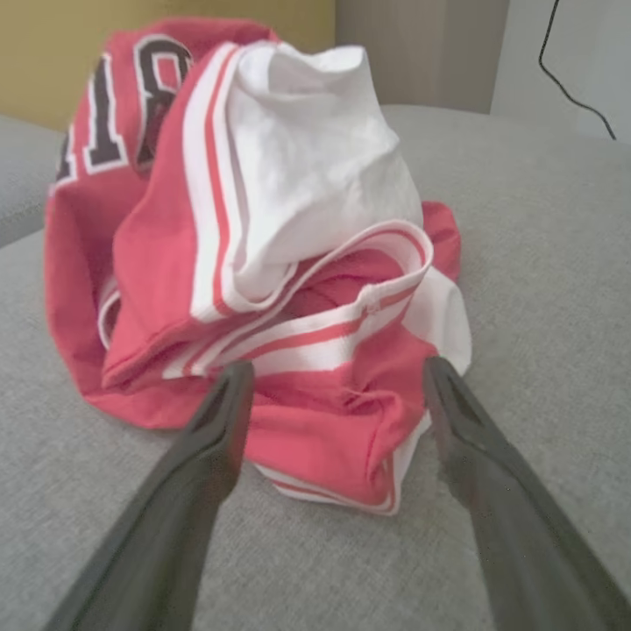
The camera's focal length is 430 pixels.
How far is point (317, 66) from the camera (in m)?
0.164
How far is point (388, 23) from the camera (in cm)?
59.9
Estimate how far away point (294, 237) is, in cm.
13.4
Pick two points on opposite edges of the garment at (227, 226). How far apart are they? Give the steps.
Real span: about 16.1 cm
Edges: (63, 151), (470, 339)
Apparent span = sqrt((470 - 63)^2 + (339 - 151)^2) = 448 px
